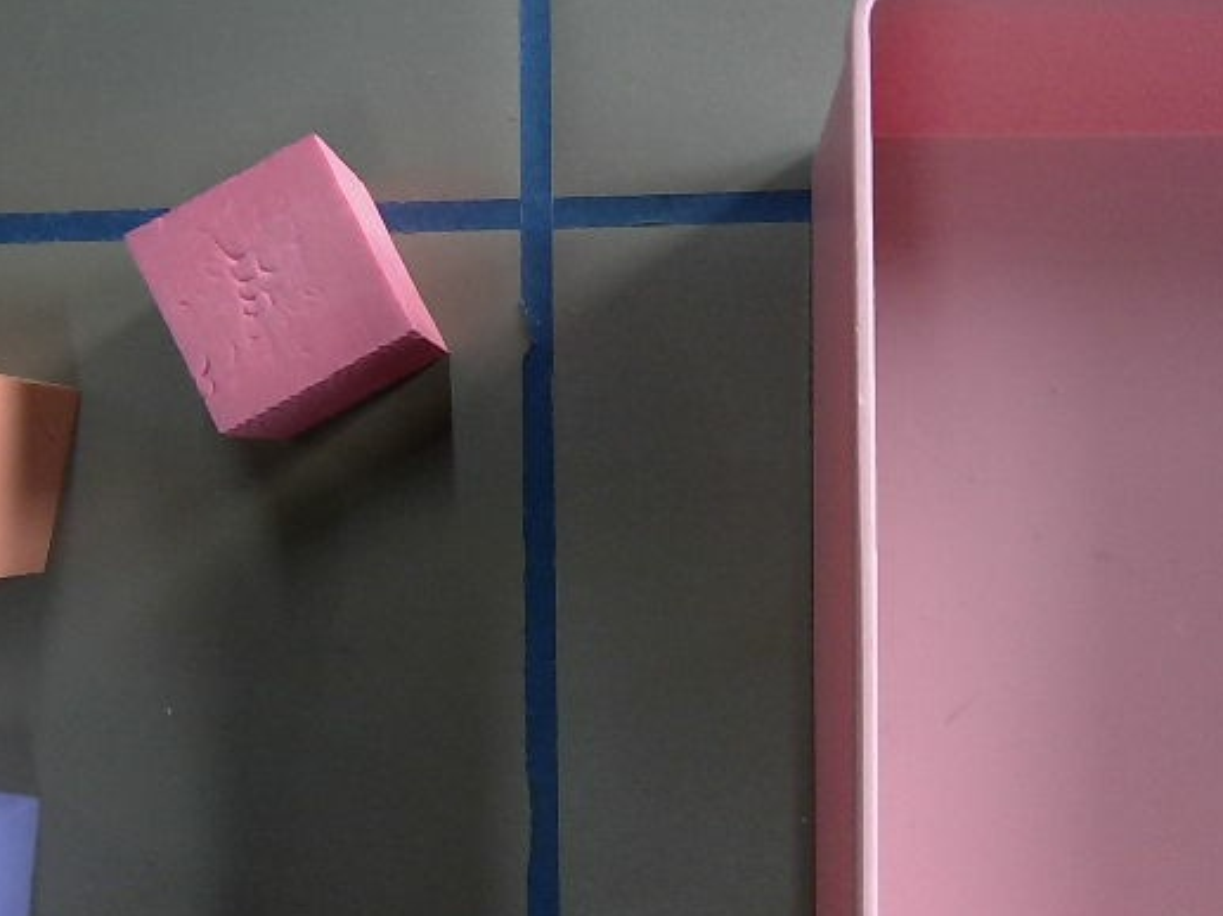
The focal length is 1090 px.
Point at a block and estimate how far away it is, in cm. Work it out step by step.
Pixel: (296, 315)
Endpoints: (228, 180), (343, 410)
Span in pixels = sqrt((343 - 228)^2 + (410 - 180)^2) = 257 px
Real span ≈ 7.6 cm
Depth = focal length * real span / span in pixels = 1090 * 7.6 / 257 = 32.2 cm
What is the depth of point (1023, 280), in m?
0.340
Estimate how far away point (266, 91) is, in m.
0.359
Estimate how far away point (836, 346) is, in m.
0.285
